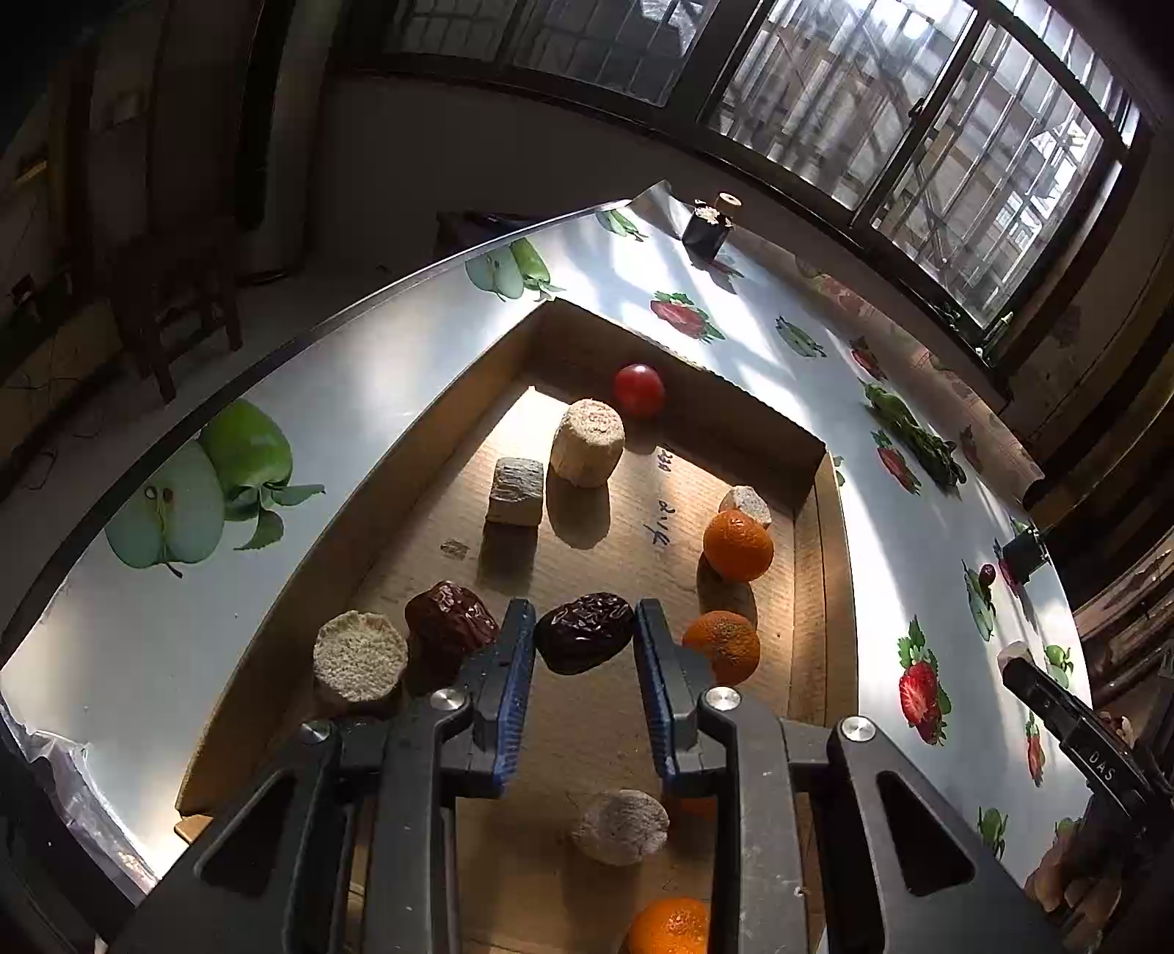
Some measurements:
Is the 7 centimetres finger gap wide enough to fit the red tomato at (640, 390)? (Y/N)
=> Y
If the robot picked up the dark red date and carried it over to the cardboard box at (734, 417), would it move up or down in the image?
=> up
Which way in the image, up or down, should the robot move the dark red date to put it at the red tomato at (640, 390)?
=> up
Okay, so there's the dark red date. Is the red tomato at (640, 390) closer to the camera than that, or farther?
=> farther
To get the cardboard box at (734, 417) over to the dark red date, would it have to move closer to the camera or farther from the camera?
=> closer
